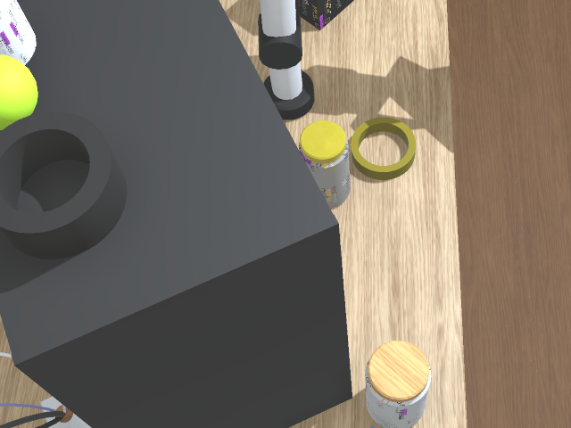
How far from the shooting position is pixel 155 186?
70.5 cm

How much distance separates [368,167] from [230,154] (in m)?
0.579

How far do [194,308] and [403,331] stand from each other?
1.764 feet

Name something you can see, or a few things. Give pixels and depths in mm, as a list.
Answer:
- jar (327,159): 1143 mm

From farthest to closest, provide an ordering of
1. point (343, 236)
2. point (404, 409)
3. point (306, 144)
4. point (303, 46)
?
point (303, 46)
point (343, 236)
point (306, 144)
point (404, 409)

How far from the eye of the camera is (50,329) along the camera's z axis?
655mm

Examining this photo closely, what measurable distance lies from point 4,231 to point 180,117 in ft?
0.585

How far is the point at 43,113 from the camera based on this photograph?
69.1 cm

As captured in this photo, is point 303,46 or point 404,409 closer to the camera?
point 404,409

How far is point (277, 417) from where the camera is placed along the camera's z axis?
3.481ft

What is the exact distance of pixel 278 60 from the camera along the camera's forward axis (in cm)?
121.7

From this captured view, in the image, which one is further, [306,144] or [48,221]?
[306,144]

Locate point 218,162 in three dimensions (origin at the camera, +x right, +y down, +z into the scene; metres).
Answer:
(-0.056, -0.043, 0.711)

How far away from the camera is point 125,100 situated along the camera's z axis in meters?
0.749

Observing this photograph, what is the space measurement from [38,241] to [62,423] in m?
0.549

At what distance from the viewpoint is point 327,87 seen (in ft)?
4.488

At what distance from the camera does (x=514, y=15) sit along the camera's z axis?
7.363 ft

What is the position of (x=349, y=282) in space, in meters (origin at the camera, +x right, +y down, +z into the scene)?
(0.091, 0.097, 1.210)
